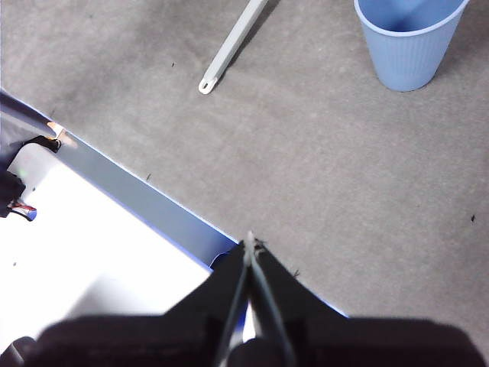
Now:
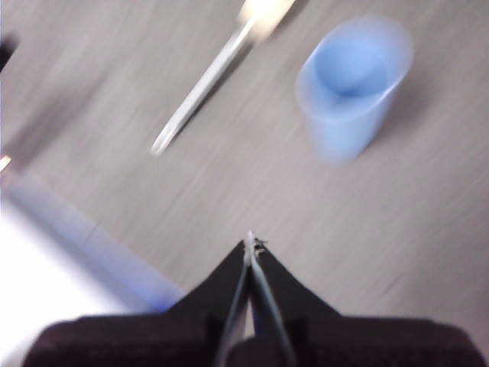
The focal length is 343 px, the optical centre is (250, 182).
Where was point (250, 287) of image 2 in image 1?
on the gripper
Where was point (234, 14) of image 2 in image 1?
out of view
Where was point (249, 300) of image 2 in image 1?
on the gripper
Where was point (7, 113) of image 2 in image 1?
[52, 74]
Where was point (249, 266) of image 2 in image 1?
on the gripper
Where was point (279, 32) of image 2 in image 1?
out of view
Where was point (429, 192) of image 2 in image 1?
out of view
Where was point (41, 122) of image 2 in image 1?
[84, 81]
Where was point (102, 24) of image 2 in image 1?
out of view
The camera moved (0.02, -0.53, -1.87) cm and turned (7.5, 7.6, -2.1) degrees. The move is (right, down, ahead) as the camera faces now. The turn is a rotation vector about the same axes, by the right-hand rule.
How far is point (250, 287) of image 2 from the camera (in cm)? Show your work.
In image 1: it moves with the camera, so can't triangulate
Depth by eye ≈ 11.6 cm
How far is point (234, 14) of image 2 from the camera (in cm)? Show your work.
In image 1: out of view, so can't triangulate
Depth by eye ≈ 50.9 cm
